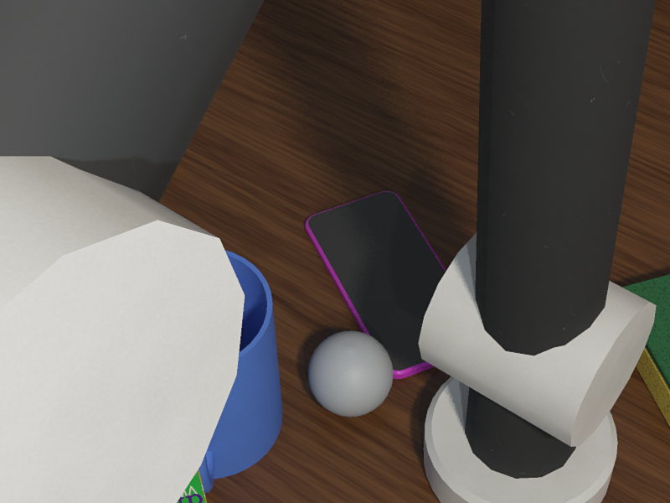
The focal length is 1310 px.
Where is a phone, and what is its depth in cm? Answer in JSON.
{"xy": [380, 272], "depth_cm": 90.1}
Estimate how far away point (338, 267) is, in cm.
90.4
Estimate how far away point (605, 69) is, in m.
0.502
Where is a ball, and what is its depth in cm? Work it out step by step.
Location: (350, 373)
Edge pixels: (350, 331), (350, 416)
Size in pixels = 416 - 331 = 85 px
True size ~ 5.2 cm
Depth = focal length * true size / size in pixels = 1310 * 5.2 / 85 = 80.1 cm
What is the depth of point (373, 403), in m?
0.808
